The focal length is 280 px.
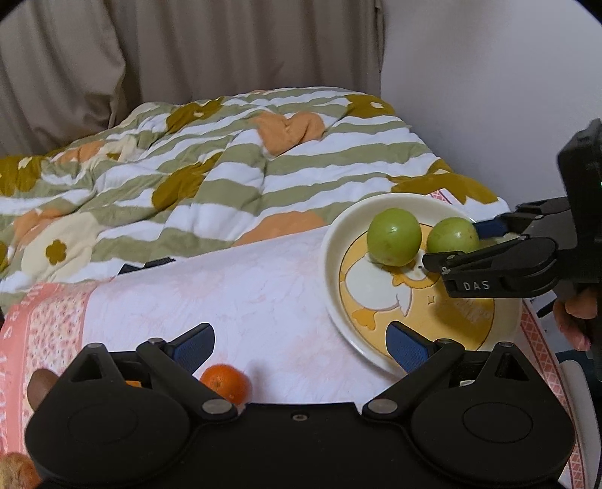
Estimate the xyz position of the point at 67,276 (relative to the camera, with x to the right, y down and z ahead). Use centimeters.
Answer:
(-54.3, 3.3, 48.6)

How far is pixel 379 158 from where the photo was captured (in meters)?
0.672

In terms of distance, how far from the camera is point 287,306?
0.805 ft

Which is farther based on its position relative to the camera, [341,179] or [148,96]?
[148,96]

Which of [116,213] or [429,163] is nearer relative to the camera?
[116,213]

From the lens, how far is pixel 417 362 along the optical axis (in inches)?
4.28

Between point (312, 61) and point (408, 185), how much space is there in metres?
0.966

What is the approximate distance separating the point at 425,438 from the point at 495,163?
2.788 ft

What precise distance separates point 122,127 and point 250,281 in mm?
1047

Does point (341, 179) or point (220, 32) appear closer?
point (341, 179)

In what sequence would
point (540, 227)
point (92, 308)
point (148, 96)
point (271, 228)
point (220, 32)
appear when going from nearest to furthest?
point (540, 227)
point (92, 308)
point (271, 228)
point (220, 32)
point (148, 96)

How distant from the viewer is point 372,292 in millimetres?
245

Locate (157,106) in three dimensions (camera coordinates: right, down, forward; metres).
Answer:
(-0.595, -0.650, 0.927)

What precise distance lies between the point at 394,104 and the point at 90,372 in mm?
1286

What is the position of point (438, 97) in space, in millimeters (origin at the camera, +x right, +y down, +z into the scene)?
(471, -563, 756)

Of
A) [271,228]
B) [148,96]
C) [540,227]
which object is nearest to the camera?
[540,227]

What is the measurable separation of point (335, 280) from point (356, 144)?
23.27 inches

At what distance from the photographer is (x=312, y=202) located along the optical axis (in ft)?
1.810

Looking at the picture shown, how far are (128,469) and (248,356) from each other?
0.616ft

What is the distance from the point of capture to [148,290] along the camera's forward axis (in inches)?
10.08

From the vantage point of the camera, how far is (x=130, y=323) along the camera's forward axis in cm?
23.4

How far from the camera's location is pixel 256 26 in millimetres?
846

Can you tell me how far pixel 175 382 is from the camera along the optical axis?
0.071 meters
